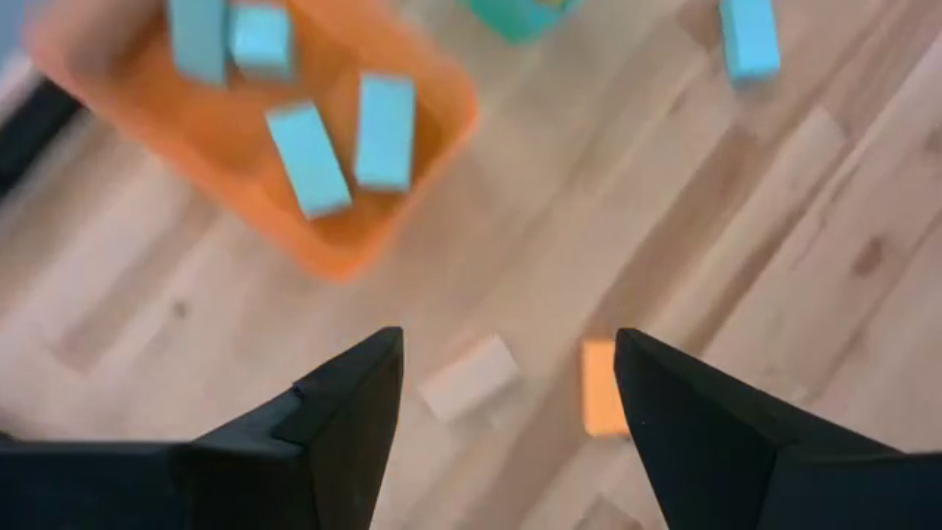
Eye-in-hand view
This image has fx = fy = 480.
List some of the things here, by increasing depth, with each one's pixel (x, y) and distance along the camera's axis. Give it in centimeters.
light blue block: [197, 28]; 25.7 cm
light blue block: [261, 36]; 25.8 cm
orange tray: [117, 61]; 26.7 cm
light blue block: [386, 128]; 27.0 cm
light blue block: [303, 145]; 27.7 cm
beige wooden block: [489, 368]; 31.6 cm
light blue block: [751, 46]; 32.1 cm

